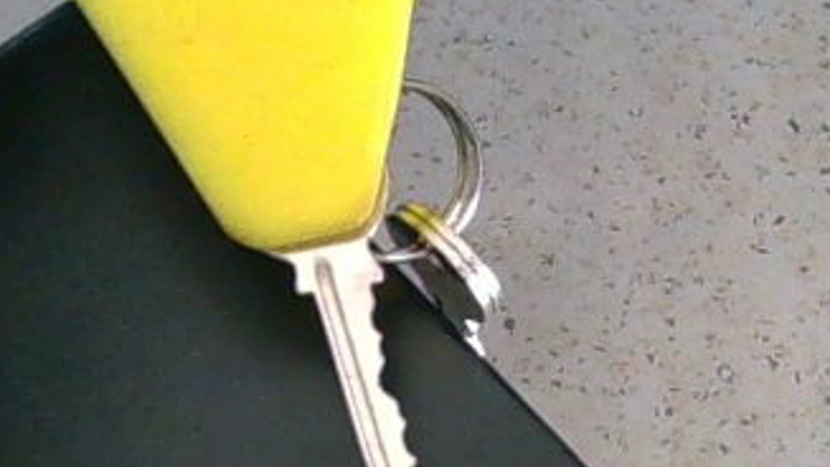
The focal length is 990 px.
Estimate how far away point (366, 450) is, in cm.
10.7
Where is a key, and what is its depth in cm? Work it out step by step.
Position in the image: (341, 275)
Endpoints: (325, 247), (413, 464)
Span in the image = sqrt((413 - 325)**2 + (464 - 247)**2) = 234 px
True span ~ 2.5 cm
Distance from the camera = focal length * true span / span in the image = 990 * 2.5 / 234 = 10.6 cm
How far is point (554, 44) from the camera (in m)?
0.333
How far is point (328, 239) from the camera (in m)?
0.102
